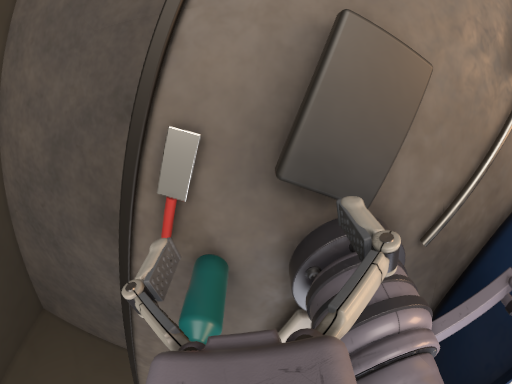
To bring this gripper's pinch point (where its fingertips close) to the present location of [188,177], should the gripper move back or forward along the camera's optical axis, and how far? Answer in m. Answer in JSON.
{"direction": "forward", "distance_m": 0.182}

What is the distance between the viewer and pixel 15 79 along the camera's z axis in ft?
2.605

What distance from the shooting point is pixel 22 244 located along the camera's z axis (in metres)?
1.335

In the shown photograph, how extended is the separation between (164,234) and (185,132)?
0.531 ft

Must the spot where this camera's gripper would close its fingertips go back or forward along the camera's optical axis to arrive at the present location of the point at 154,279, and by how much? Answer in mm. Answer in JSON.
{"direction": "back", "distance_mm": 28}

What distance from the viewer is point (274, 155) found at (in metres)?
0.310

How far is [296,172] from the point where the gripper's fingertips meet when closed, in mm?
159

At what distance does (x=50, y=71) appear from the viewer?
0.816 meters

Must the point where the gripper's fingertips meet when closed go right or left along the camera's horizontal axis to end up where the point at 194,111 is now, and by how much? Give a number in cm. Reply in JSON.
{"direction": "left", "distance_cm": 7.6}

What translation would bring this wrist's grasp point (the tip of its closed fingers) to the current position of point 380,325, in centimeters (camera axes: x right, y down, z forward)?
(13.2, 11.9, 7.2)

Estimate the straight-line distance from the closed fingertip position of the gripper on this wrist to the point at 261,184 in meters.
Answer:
0.203

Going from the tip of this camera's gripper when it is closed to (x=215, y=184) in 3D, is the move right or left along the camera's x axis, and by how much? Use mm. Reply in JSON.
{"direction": "left", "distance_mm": 55}

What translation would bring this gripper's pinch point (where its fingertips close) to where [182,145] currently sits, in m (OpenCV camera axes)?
(-0.092, -0.080, 0.164)

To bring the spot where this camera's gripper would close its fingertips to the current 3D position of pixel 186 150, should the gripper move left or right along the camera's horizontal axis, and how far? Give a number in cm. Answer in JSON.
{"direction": "left", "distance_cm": 8.8}

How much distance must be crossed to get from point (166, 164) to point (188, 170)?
0.032 meters

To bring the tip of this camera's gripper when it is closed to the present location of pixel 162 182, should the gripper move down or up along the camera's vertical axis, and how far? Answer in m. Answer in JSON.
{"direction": "up", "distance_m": 0.034}

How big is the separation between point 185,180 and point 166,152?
0.046m

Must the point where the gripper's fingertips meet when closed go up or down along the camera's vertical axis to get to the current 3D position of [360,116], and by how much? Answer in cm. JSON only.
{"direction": "up", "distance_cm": 10.6}

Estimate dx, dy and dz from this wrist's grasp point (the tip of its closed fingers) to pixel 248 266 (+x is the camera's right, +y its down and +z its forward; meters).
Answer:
(-0.011, 0.106, 0.266)

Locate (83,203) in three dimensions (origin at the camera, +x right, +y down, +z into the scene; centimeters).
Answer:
(-102.0, 6.8, 115.6)
